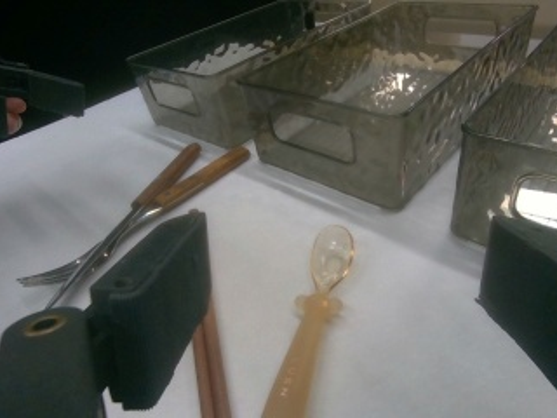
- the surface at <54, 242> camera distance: 12.4 inches
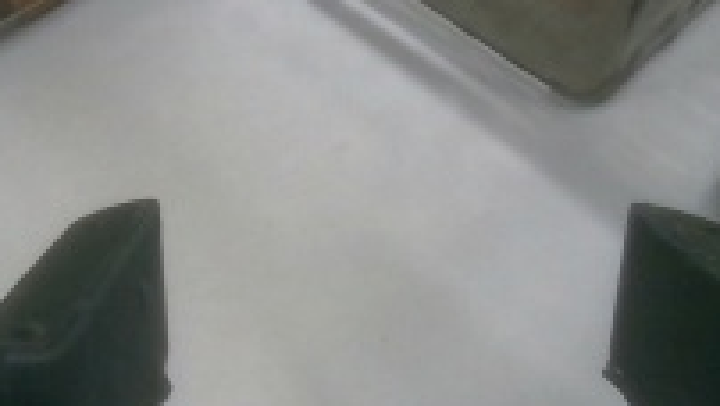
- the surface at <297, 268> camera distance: 7.9 inches
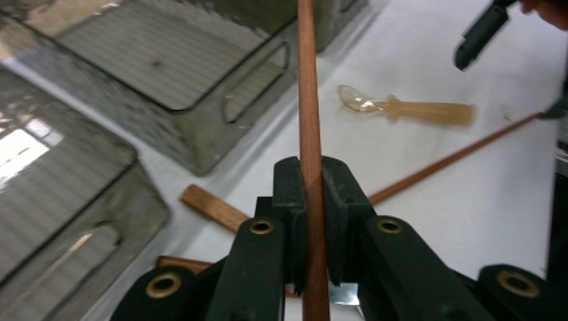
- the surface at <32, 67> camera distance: 10.7 inches
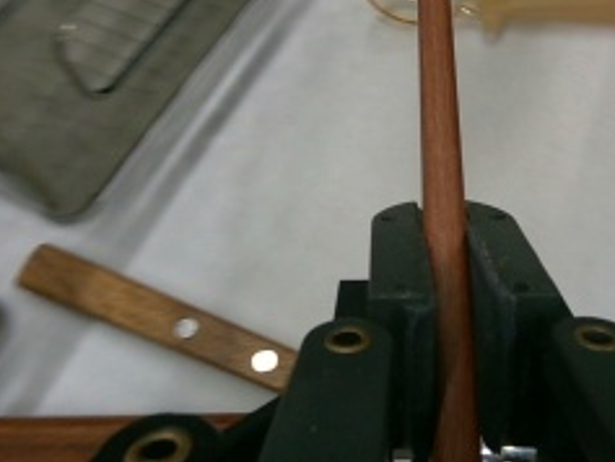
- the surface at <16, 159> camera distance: 6.9 inches
